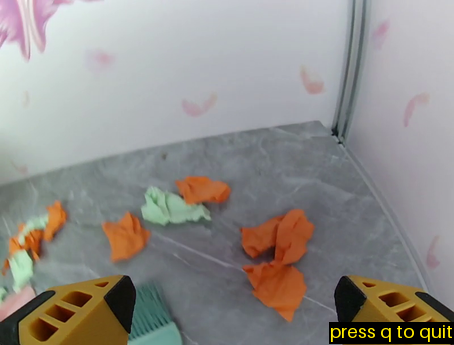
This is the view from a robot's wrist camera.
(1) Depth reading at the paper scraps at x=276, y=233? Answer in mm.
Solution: Maybe 293 mm.
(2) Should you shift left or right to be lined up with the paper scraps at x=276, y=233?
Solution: That's right.
